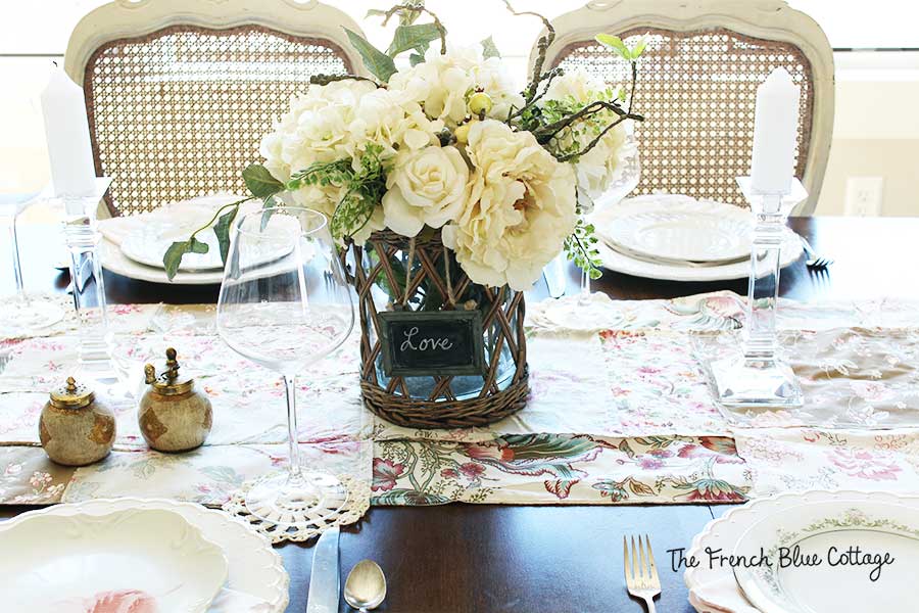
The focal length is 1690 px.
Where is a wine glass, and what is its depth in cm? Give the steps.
Position in the image: (287, 335)
Edge pixels: (278, 206), (296, 525)
Size in pixels = sqrt((296 - 278)**2 + (525 - 206)**2) = 320 px
Physical size ~ 26.3 cm
Distance = focal length * physical size / size in pixels = 1690 * 26.3 / 320 = 138.9 cm
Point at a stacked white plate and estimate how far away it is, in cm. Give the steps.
Position in the image: (679, 239)
Edge pixels: (597, 233), (800, 247)
Size in pixels = sqrt((800 - 597)**2 + (247 - 233)**2) = 203 px
Physical size ~ 23.4 cm
Distance = focal length * physical size / size in pixels = 1690 * 23.4 / 203 = 194.8 cm
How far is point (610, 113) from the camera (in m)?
1.505
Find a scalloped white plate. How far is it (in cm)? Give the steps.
Position in the image: (674, 268)
Edge pixels: (596, 231), (801, 253)
Size in pixels = sqrt((801 - 596)**2 + (253 - 231)**2) = 206 px
Physical size ~ 23.4 cm
Distance = focal length * physical size / size in pixels = 1690 * 23.4 / 206 = 192.0 cm
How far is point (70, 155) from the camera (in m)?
1.590
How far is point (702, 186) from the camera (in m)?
2.350
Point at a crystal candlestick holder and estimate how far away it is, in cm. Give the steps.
Position in the image: (762, 308)
Edge pixels: (754, 406), (772, 193)
Size in pixels = sqrt((772 - 754)**2 + (406 - 193)**2) = 214 px
Physical size ~ 20.5 cm
Distance = focal length * physical size / size in pixels = 1690 * 20.5 / 214 = 161.9 cm
